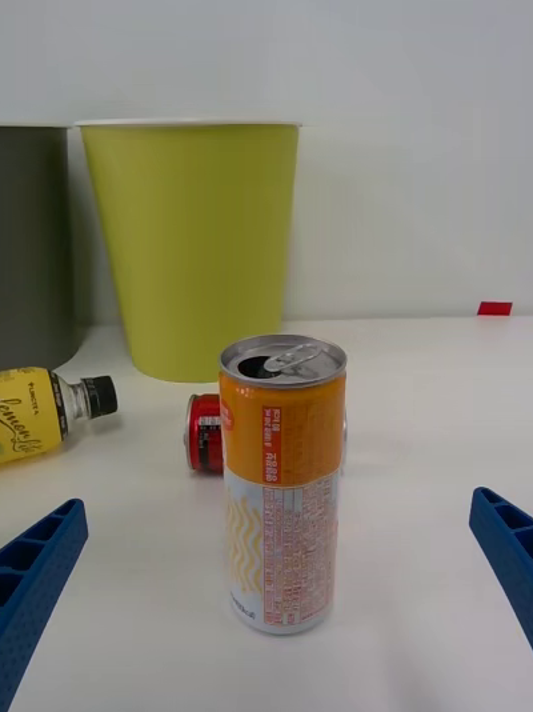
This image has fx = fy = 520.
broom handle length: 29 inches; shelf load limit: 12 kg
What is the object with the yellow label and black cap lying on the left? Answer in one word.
Bottle
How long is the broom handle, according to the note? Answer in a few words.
29 inches
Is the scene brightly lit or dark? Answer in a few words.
Fairly bright, even lighting
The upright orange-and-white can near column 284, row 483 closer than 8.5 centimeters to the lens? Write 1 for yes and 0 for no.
0
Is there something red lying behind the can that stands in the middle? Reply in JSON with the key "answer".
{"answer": "yes"}
